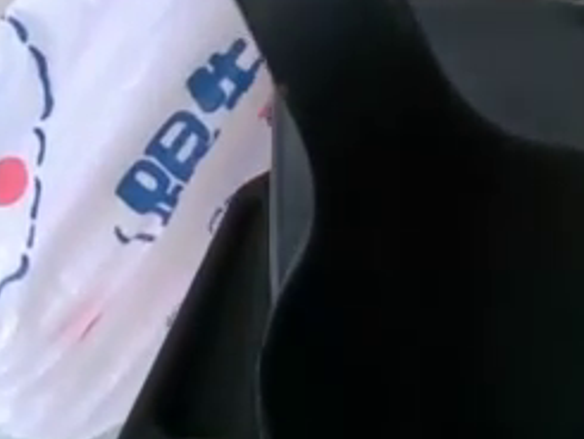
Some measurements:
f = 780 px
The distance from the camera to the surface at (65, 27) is 19.7 centimeters.
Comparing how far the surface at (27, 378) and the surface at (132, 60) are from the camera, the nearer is the surface at (132, 60).
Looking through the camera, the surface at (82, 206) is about 21.7 centimeters away.
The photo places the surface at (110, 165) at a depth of 21.3 centimeters.
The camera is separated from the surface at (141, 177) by 22.0 centimeters.
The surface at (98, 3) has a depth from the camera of 19.3 centimeters.
